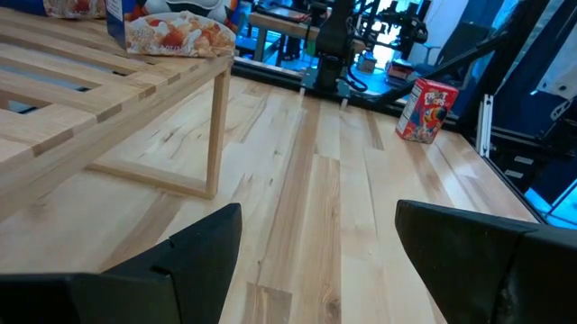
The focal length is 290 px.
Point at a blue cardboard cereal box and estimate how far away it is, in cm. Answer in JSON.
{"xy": [159, 27], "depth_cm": 18.4}
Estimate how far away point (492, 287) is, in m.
0.06
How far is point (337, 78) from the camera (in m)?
0.73
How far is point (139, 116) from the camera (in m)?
0.14
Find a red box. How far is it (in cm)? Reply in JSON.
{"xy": [434, 94], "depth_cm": 58.6}
